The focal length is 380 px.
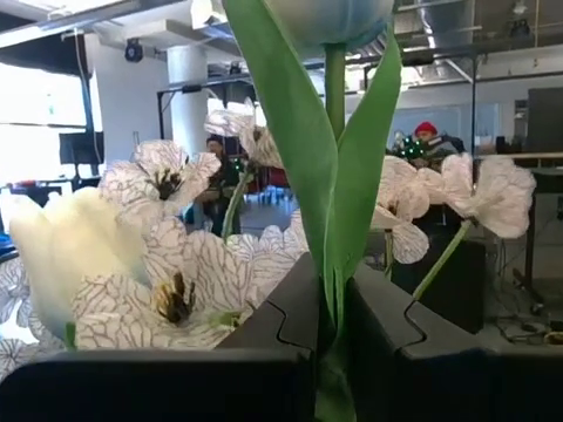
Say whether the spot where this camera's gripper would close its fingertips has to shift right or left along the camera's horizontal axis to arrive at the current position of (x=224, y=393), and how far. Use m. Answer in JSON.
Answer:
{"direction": "left", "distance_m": 0.021}

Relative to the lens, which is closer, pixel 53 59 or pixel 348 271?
pixel 348 271

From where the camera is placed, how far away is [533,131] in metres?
2.456

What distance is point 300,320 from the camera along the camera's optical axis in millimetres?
67

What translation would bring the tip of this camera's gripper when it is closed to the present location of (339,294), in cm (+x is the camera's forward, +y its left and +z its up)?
(-2.2, 0.2, -0.2)

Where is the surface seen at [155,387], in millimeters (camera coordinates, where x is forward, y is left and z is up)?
(35, 11, -16)

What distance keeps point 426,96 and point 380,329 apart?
4.651m

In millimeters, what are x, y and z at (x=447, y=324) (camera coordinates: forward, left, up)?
(66, -29, -20)

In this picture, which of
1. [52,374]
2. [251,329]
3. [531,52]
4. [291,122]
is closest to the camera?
[52,374]

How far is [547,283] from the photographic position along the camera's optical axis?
2.702 m

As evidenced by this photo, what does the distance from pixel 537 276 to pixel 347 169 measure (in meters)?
3.422

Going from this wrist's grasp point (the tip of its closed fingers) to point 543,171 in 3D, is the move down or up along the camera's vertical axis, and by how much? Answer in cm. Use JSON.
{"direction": "up", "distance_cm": 27.9}

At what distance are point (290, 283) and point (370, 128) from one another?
4.0cm

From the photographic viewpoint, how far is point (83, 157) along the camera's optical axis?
3.812 m

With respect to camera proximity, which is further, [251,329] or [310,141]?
[310,141]

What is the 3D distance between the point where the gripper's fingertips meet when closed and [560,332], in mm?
2737

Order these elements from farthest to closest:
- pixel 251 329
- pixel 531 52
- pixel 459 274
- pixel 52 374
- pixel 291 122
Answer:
1. pixel 531 52
2. pixel 459 274
3. pixel 291 122
4. pixel 251 329
5. pixel 52 374

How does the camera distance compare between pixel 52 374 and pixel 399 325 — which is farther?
pixel 399 325

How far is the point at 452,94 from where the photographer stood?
165.27 inches

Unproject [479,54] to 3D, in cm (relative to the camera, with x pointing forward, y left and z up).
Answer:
(434.2, -233.5, 184.8)

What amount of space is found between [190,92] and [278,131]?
17.328 feet

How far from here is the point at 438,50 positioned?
4249 millimetres

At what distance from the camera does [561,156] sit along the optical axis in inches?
95.22

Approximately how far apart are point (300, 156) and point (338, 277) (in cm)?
2.9

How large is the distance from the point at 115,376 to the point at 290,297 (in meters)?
0.045

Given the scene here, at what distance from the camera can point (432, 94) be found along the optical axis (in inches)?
165.75

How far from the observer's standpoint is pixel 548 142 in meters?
2.425
